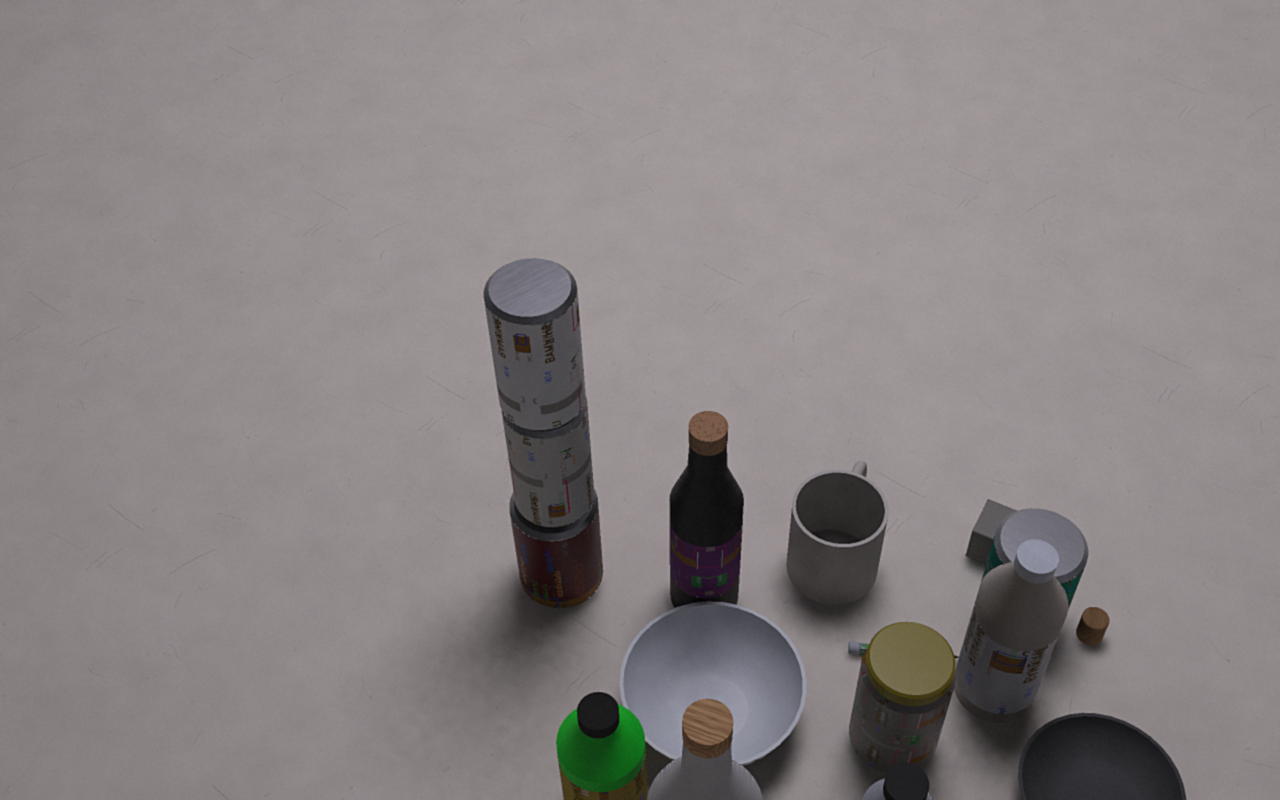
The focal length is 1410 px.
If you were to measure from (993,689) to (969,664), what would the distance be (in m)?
0.026

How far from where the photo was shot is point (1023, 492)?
130.2 cm

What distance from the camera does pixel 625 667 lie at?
113.7cm

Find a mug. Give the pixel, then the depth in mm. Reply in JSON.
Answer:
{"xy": [837, 521], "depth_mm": 1264}

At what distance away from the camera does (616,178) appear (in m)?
1.602

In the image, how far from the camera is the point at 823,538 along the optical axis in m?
1.269

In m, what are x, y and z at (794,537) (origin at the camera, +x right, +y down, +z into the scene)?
(0.131, 0.116, 1.197)

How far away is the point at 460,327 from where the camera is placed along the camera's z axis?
1.455 metres

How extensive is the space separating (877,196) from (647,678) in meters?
0.665

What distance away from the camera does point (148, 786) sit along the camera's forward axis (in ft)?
3.711

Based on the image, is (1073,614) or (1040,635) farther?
(1073,614)

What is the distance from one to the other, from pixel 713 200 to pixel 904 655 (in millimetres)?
675

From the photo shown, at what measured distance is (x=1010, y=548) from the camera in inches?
44.49

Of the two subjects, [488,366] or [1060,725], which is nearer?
[1060,725]

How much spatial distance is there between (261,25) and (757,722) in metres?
1.151

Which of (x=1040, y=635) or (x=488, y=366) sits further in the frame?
(x=488, y=366)

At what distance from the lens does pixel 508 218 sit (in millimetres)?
1562

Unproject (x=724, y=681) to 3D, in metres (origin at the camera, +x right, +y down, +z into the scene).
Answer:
(0.070, 0.235, 1.177)

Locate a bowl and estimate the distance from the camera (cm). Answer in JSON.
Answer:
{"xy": [716, 668], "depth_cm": 118.4}
